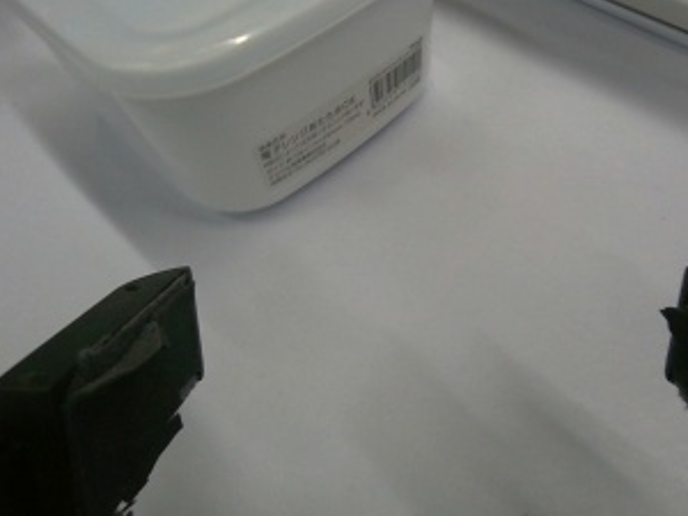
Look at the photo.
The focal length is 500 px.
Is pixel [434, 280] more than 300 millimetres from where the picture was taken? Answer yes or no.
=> No.
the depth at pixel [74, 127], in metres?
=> Close to 0.220 metres.
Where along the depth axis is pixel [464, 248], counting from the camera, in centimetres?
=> It's roughly 16.3 centimetres from the lens.
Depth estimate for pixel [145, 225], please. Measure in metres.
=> Approximately 0.187 metres.
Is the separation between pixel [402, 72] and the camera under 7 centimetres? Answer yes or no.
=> No.
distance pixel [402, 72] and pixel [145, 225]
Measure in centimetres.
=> approx 10.8 centimetres
